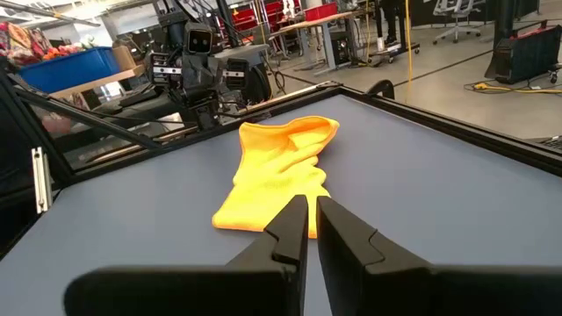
Along the approach vector, what's the offset from the TCP to the cloth @ [255, 206]? -> Roughly 24.6 centimetres.
Is the gripper more to the left than the cloth @ [255, 206] is? Yes or no? -> No.
